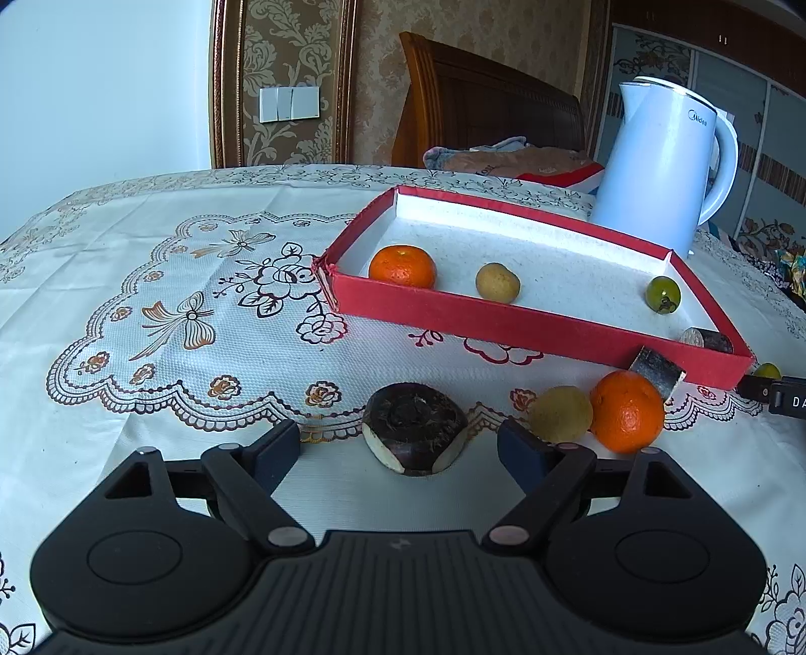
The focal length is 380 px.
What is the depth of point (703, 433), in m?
0.175
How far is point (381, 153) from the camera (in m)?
1.159
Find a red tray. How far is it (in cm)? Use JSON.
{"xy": [504, 323], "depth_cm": 21.4}
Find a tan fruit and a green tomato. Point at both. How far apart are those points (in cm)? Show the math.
Tan fruit: pixel (497, 282), depth ≈ 24.7 cm
Green tomato: pixel (663, 295), depth ≈ 26.4 cm
Difference across the image ≈ 15.9 cm
Depth difference = 26.4 − 24.7 = 1.7 cm
Straight-line distance = √(difference across the image² + depth difference²) = √(15.9² + 1.7²) = 16.0 cm
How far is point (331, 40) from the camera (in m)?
0.760
